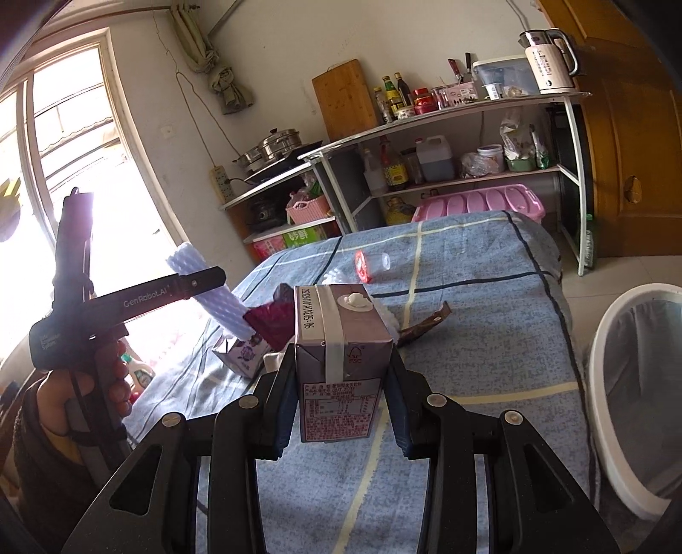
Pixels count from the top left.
**Question:** How far from the camera would you say the spot at (197, 198) is?
**Answer:** Approximately 50.2 in

**Question:** Tell me the distance between the spot at (327, 365) and the spot at (194, 171).
**Answer:** Approximately 61.7 in

**Question:** Estimate, in the real 3D scene, the distance from the spot at (191, 137) to the spot at (352, 336).
**Answer:** Approximately 65.2 in

**Question:** Please identify which of the spot at (352, 336) and the spot at (406, 200) is nearest the camera.
**Answer:** The spot at (352, 336)

**Question:** Depth order question: does the spot at (327, 365) come after the spot at (194, 171) going away from the camera?
**Answer:** Nope

**Question:** Tell me how far it is between the spot at (519, 123) and the spot at (406, 200).
**Answer:** Approximately 29.2 in

**Question:** For this image, determine the depth of the spot at (519, 123).
**Answer:** Approximately 27.7 in

**Question:** i need the depth for the spot at (191, 137)
**Answer:** Approximately 46.4 in

